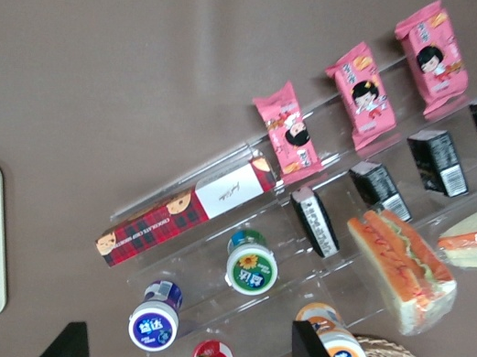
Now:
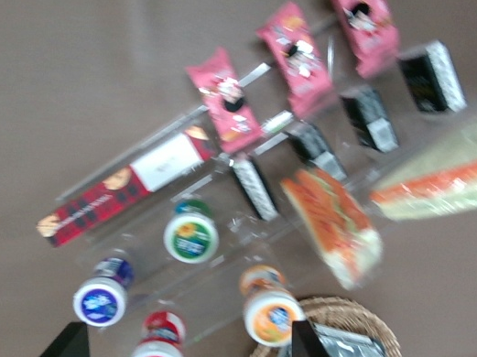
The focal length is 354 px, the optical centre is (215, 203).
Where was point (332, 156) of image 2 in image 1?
[400, 199]
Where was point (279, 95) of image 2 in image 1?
[339, 131]
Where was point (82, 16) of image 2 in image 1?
[154, 43]
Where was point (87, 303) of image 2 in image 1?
[142, 327]
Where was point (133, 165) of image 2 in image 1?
[196, 191]
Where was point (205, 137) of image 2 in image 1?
[268, 169]
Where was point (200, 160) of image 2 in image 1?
[263, 192]
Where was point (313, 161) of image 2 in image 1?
[382, 203]
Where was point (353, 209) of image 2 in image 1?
[430, 256]
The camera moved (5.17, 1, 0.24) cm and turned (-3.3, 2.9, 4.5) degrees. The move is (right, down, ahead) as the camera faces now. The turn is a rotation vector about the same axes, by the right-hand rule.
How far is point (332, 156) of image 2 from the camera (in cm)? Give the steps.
Match in image 1: (400, 199)
Lens distortion: small
Corrected for the turn = (400, 199) rotated by (3.3, -2.9, -4.5) degrees = (377, 165)
Shift in x = 377 - 332 = 45 px
Pixels from centre = 377 - 215 = 162 px
Depth = (focal length * move right - pixels from centre * move ahead) / shift = (354 * 5.17 - 162 * 0.24) / 45 = (1830.18 - 38.88) / 45 = 1791.3 / 45 = 39.8 cm
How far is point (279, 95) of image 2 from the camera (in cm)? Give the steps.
Match in image 1: (339, 131)
Lens distortion: small
Corrected for the turn = (339, 131) rotated by (3.3, -2.9, -4.5) degrees = (314, 102)
Shift in x = 314 - 279 = 35 px
Pixels from centre = 314 - 215 = 99 px
Depth = (focal length * move right - pixels from centre * move ahead) / shift = (354 * 5.17 - 99 * 0.24) / 35 = (1830.18 - 23.76) / 35 = 1806.42 / 35 = 51.6 cm
